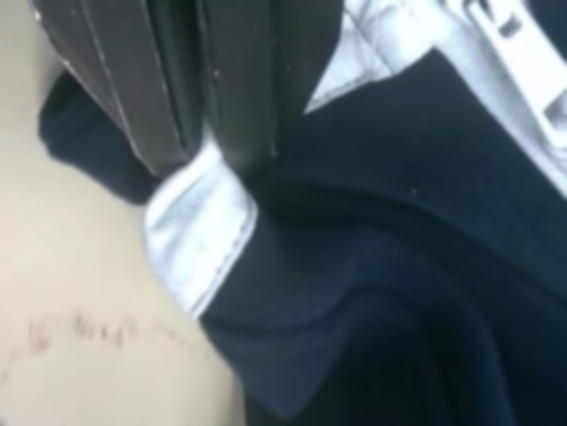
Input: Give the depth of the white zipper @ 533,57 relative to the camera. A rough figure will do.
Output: approximately 89 mm
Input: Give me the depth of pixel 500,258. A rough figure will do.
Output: approximately 96 mm
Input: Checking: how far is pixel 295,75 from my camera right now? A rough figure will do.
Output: approximately 68 mm
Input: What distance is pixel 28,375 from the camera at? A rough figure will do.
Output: approximately 146 mm
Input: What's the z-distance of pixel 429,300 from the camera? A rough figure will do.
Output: approximately 100 mm
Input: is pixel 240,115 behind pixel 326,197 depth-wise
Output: no
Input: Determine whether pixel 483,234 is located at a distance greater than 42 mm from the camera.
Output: yes
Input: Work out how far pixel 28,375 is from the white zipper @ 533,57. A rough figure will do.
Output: approximately 136 mm
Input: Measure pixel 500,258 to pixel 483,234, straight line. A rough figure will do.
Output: approximately 5 mm
